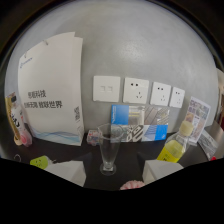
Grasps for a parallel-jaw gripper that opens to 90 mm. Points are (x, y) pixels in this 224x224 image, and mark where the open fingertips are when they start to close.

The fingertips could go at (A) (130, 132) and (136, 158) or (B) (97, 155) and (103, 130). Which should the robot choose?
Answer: B

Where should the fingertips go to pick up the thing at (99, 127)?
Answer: [[92, 140], [126, 143]]

